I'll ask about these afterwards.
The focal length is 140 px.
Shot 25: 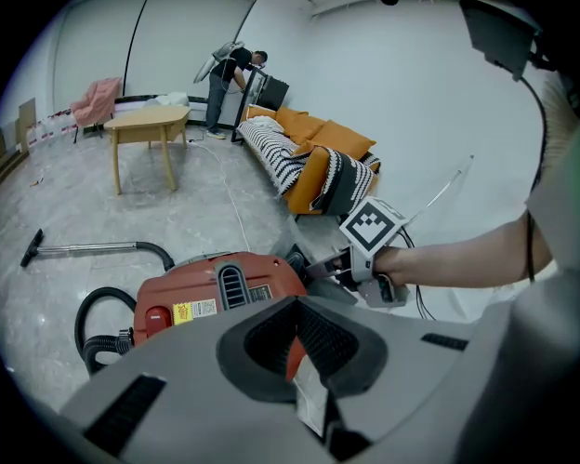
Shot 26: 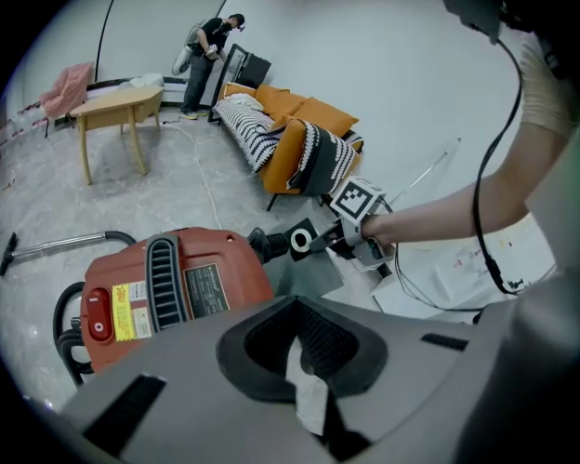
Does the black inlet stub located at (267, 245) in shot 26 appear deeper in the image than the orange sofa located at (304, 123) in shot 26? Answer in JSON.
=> {"answer": false}
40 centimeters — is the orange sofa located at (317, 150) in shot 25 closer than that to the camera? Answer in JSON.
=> {"answer": false}
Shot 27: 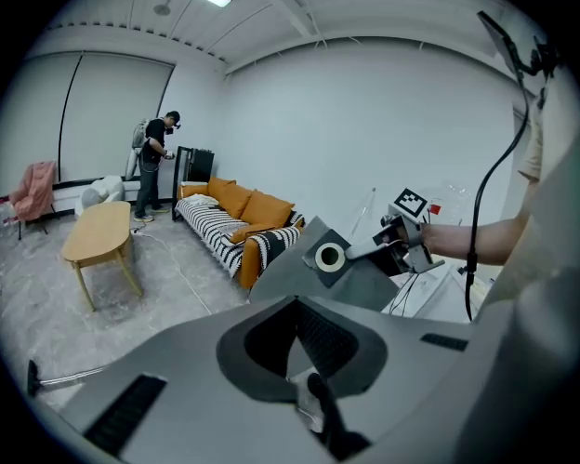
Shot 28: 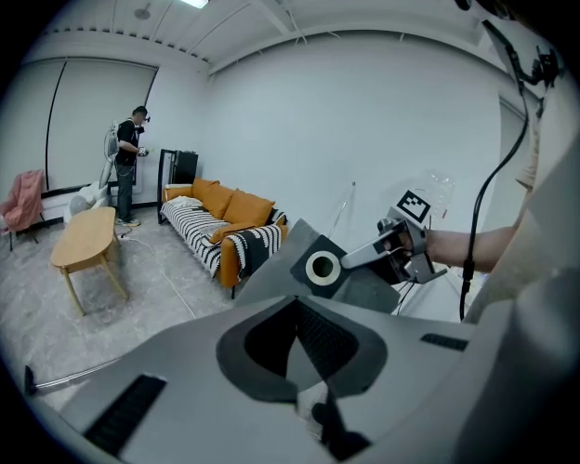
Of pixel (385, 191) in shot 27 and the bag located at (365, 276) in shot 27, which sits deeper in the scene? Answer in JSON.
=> {"answer": "pixel (385, 191) in shot 27"}
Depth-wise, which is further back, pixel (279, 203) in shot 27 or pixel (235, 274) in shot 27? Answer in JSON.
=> {"answer": "pixel (279, 203) in shot 27"}
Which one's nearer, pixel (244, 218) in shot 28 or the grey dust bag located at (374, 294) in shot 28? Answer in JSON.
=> {"answer": "grey dust bag located at (374, 294) in shot 28"}
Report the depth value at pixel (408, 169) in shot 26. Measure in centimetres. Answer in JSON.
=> {"answer_cm": 73.8}
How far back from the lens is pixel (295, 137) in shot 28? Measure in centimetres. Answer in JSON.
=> {"answer_cm": 118.5}
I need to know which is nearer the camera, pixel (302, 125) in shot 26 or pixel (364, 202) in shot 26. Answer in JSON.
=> {"answer": "pixel (364, 202) in shot 26"}
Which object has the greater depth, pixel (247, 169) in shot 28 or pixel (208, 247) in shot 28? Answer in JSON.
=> {"answer": "pixel (247, 169) in shot 28"}
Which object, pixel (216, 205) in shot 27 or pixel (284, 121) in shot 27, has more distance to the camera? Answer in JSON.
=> {"answer": "pixel (216, 205) in shot 27"}
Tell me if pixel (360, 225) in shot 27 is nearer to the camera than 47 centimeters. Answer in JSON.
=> {"answer": false}
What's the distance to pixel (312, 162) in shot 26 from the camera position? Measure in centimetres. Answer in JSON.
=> {"answer_cm": 65.8}
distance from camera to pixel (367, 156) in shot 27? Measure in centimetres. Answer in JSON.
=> {"answer_cm": 98.1}
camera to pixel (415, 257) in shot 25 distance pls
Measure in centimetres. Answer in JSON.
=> {"answer_cm": 15.2}
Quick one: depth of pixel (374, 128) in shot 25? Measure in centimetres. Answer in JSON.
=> {"answer_cm": 93.3}
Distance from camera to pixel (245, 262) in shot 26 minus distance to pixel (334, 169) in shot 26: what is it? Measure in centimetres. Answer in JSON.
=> {"answer_cm": -61.6}
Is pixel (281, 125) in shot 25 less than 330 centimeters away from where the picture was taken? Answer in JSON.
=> {"answer": true}
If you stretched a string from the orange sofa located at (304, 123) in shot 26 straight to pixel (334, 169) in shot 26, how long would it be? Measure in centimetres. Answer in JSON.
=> {"answer_cm": 35.4}
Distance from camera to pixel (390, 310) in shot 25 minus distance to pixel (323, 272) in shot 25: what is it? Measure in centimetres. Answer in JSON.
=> {"answer_cm": 52.0}
